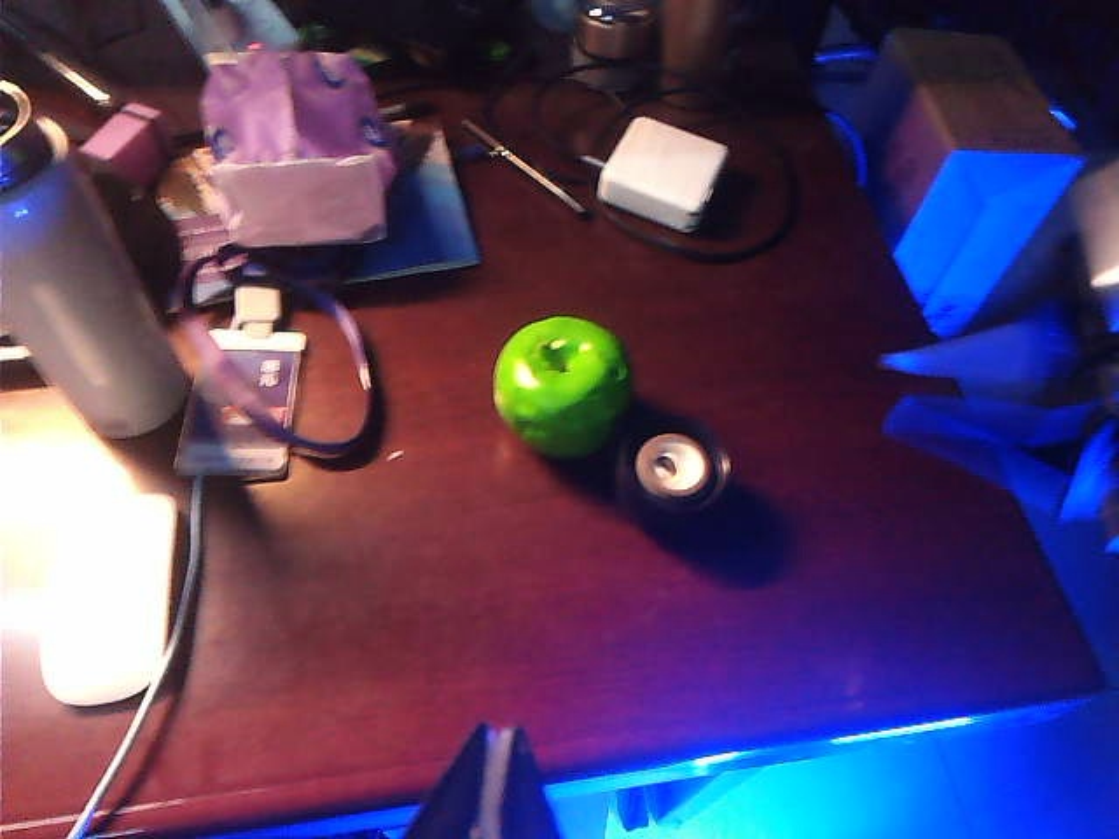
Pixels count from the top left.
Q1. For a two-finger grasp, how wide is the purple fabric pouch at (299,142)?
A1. It's about 11.7 centimetres across.

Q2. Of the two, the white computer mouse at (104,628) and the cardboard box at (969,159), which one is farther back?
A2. Farther: the cardboard box

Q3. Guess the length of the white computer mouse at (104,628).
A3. Best guess, 11.2 centimetres.

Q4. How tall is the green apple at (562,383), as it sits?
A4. I'd say 7.0 centimetres.

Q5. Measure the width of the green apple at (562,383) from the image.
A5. I'd estimate 7.6 centimetres.

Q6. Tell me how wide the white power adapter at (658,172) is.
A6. The white power adapter at (658,172): about 8.0 centimetres.

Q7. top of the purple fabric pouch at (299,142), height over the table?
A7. Its top is 9.4 centimetres up.

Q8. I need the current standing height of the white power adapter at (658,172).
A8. Its top is 3.0 centimetres up.

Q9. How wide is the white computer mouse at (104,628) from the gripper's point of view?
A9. My estimate is 6.7 centimetres.

